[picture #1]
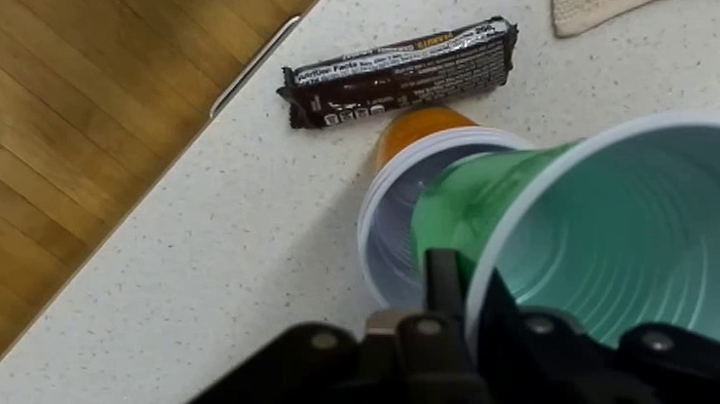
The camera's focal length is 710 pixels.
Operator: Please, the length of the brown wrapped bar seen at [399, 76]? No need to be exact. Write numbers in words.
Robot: Twelve centimetres
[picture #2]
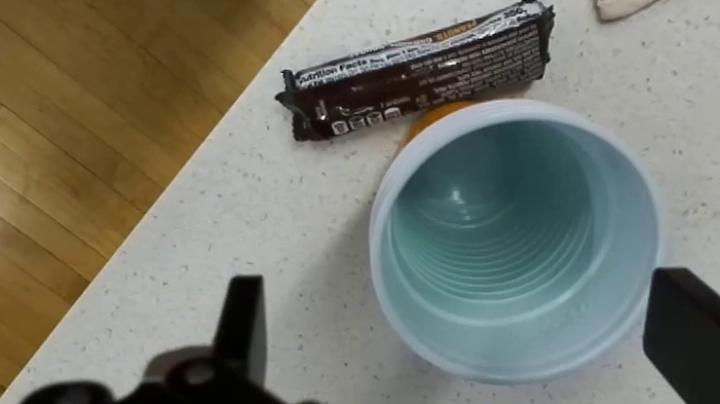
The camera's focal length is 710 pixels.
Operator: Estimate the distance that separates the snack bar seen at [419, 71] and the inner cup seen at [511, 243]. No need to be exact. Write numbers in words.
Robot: Nine centimetres
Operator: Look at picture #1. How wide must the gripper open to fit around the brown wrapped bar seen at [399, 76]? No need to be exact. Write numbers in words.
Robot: Three centimetres
